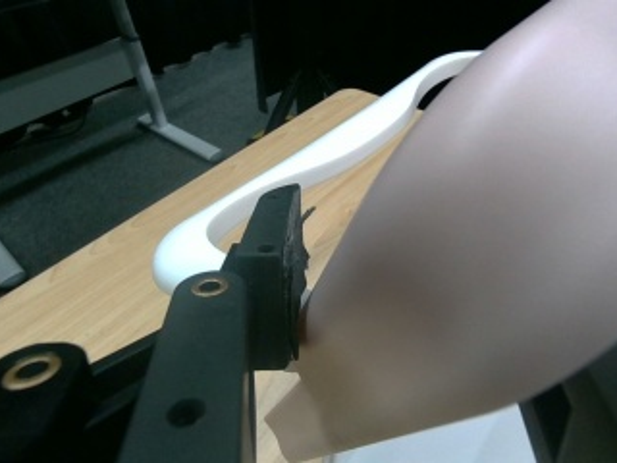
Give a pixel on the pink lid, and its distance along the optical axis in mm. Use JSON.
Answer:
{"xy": [529, 220], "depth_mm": 50}

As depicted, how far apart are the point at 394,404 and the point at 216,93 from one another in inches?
91.25

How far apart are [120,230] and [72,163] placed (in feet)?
5.10

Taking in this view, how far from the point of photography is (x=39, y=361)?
0.07 metres

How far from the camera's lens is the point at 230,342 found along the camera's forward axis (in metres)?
0.07

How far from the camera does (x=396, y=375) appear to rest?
0.241ft

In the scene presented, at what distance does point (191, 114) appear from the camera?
6.785 ft

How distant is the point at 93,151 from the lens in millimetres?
1832

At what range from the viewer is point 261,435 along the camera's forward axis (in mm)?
285

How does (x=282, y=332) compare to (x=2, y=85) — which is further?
(x=2, y=85)

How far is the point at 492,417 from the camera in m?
0.18

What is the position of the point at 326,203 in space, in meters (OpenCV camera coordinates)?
(0.021, -0.031, 0.463)

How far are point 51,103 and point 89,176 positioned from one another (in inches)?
11.39

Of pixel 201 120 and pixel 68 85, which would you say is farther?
pixel 201 120

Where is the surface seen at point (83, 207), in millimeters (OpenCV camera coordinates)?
(-804, -87, 1559)

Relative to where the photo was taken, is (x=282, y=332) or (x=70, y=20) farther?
(x=70, y=20)

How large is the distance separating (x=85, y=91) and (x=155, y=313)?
5.142 ft

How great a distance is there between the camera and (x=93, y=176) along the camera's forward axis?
66.66 inches
